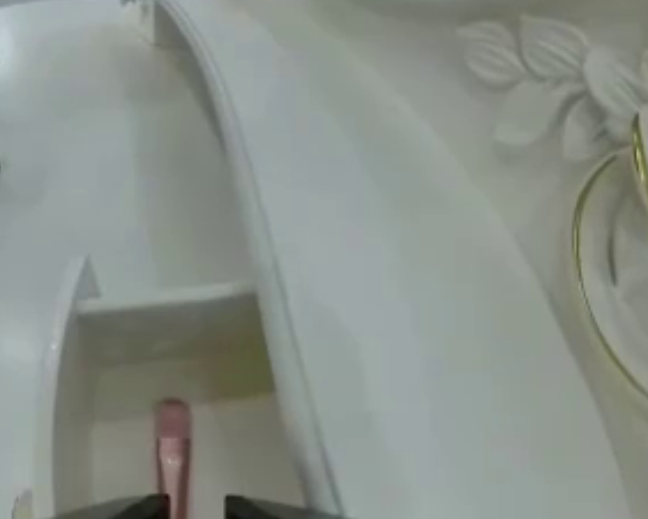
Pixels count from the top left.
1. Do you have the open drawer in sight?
yes
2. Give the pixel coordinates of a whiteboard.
The camera can't see the whiteboard from here.
